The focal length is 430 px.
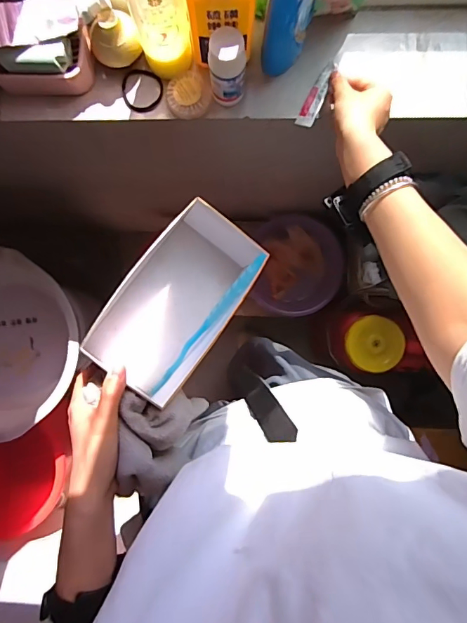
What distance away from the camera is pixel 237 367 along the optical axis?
1347 millimetres

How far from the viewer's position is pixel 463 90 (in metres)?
0.538

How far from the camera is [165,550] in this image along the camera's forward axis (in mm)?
293

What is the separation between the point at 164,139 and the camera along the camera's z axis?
3.338 ft

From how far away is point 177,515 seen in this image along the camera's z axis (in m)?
0.314

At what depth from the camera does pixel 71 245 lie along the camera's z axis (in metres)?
1.147

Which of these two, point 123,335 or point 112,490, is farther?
point 123,335

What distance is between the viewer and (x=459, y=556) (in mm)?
211

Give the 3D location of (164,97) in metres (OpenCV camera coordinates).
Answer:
(-0.087, -0.271, 0.526)

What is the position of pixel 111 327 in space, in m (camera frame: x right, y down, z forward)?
(-0.129, 0.017, 0.448)

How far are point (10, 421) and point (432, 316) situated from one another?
1.072m

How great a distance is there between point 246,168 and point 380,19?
1.847ft

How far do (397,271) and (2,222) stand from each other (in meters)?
1.003

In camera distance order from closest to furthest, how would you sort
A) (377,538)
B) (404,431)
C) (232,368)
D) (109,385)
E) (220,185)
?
(377,538), (109,385), (404,431), (220,185), (232,368)

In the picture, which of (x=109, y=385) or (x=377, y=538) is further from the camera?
(x=109, y=385)

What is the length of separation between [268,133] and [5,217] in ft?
2.284

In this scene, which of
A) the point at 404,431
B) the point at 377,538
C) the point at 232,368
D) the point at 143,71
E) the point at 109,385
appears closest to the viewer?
the point at 377,538

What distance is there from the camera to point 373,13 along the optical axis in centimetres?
52.6

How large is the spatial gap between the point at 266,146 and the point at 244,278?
732 mm

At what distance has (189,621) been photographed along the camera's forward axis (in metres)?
0.262

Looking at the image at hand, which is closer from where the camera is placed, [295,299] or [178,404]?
[178,404]

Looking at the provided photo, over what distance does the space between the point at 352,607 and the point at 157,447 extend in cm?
21.8

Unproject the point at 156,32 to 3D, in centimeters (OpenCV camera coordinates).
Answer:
(-8.0, -29.1, 43.0)
